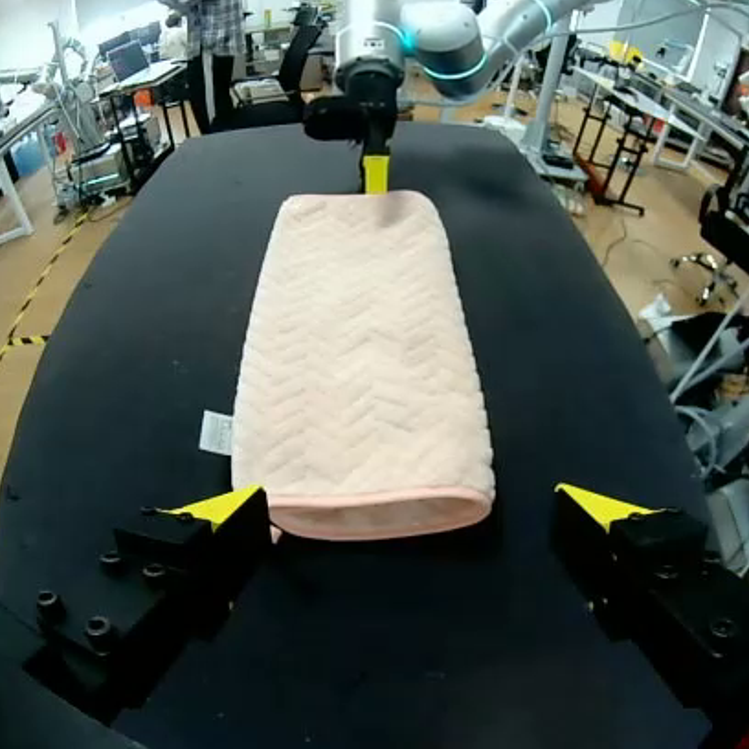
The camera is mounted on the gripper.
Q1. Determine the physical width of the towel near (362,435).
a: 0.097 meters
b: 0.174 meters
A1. b

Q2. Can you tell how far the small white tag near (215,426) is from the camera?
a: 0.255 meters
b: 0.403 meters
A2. a

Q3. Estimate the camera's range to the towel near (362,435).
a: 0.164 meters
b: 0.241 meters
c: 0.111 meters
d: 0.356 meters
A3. b

